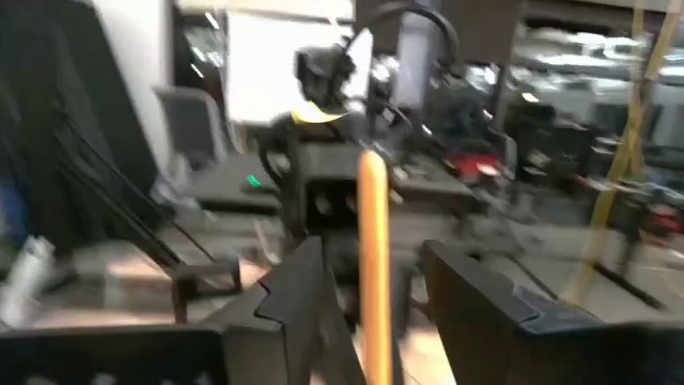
**Question:** How far does the surface at (635, 18) lie from the point of view of this shot? Reply in plain English.
**Answer:** The image puts the surface at (635, 18) at a depth of 317 cm.

**Question:** how far is the surface at (635, 18) from the surface at (141, 229) in real life
Reply in plain English.
**Answer:** distance from the surface at (141, 229) to the surface at (635, 18) is roughly 431 cm

**Question:** Give me the range from the camera to the surface at (90, 21). Reply in plain English.
**Answer:** The surface at (90, 21) appears at a camera distance of 245 cm.

**Question:** What's nearer the camera in this picture, the surface at (572, 139) or the surface at (574, 101)? Reply in plain English.
**Answer:** Between the surface at (572, 139) and the surface at (574, 101), the one more in the foreground is the surface at (572, 139).

**Question:** What distance separates the surface at (263, 97) from the camera? Reply in plain English.
**Answer:** The camera sees the surface at (263, 97) at a depth of 278 cm.

**Question:** I need the actual distance from the surface at (263, 57) to the surface at (263, 97), not the on-screen one. Reply in plain English.
**Answer:** Measured in 3D, the distance from the surface at (263, 57) to the surface at (263, 97) is 31 cm.

**Question:** Guess how far the surface at (141, 229) is from the lens. Reply in plain English.
**Answer:** Along the camera's viewing axis, the surface at (141, 229) is 48 cm out.

